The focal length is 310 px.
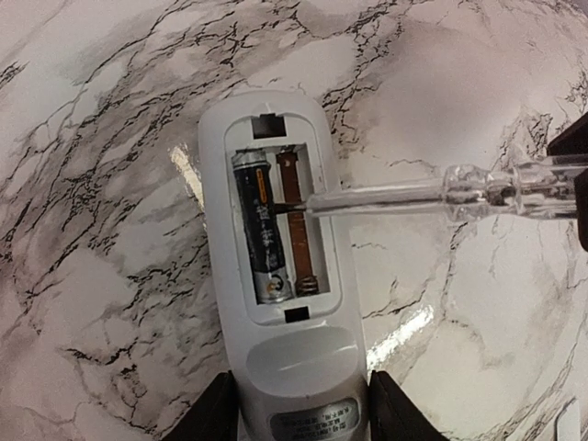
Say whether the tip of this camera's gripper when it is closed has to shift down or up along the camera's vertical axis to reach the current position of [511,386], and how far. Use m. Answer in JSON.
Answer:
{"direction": "down", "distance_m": 0.027}

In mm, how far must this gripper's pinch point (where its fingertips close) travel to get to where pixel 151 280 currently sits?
63

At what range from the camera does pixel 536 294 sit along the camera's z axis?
0.417 feet

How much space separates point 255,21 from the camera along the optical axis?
0.391 feet

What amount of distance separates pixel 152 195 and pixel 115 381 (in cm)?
7.0

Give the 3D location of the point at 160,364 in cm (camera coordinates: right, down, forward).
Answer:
(-4.8, 4.8, 9.4)

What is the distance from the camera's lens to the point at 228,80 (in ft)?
0.37

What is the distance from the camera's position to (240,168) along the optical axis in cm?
8.9

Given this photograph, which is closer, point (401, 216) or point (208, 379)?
point (208, 379)

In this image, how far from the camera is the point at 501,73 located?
14.6 cm

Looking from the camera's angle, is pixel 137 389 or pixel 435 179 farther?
pixel 435 179

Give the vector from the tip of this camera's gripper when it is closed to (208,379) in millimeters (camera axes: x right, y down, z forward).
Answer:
(-33, 0, 3)

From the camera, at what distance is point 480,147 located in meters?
0.13

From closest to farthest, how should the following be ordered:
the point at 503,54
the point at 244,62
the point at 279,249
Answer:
the point at 279,249
the point at 244,62
the point at 503,54

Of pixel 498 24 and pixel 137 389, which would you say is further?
pixel 498 24

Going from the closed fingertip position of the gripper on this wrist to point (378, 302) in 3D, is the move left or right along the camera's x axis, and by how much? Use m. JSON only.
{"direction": "right", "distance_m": 0.028}

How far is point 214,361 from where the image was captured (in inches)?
3.83

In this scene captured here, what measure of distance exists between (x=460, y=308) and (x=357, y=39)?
13.1 centimetres

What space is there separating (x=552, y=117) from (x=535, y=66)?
0.04 m

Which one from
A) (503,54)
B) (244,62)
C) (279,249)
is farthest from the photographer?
(503,54)

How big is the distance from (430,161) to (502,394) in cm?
12.0

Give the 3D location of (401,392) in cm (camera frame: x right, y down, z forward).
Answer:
(2.8, 4.6, 7.5)

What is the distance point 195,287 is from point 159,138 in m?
0.06

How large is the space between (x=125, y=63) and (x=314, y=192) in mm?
100

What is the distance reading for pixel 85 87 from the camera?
10.1 cm

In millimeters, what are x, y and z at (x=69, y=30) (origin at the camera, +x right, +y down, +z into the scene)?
(-113, -97, 102)

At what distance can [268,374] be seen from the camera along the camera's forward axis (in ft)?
0.27
